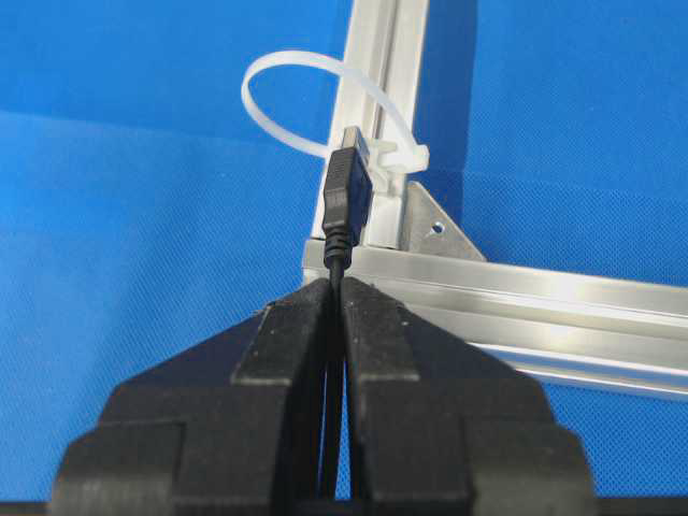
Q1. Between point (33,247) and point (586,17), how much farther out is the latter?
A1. 47 mm

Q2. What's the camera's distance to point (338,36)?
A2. 310 mm

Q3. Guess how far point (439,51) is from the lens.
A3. 307 mm

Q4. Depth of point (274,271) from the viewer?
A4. 262 mm

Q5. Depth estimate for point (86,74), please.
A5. 303 mm

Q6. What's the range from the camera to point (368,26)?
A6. 275 mm

